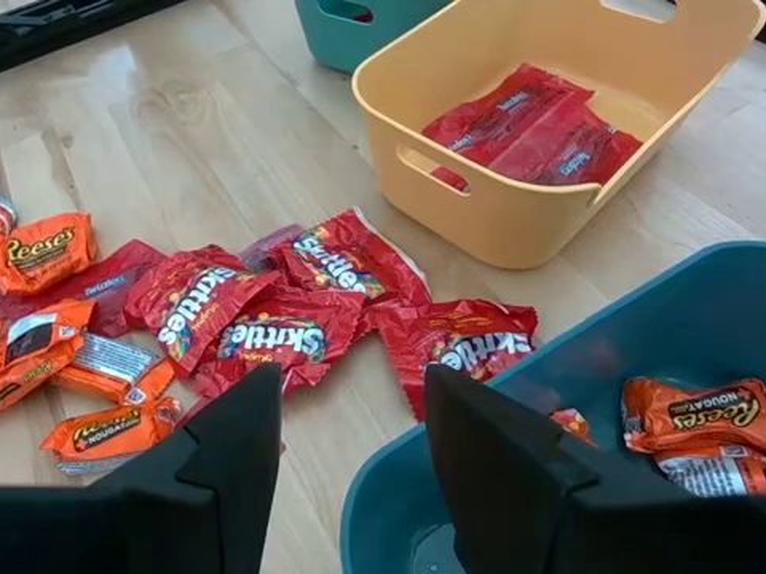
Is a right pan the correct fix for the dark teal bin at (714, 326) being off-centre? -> Yes
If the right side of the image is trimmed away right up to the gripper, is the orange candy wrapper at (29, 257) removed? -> No
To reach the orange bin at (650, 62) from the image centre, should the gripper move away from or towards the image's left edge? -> Away from
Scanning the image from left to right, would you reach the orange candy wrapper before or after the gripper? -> Before
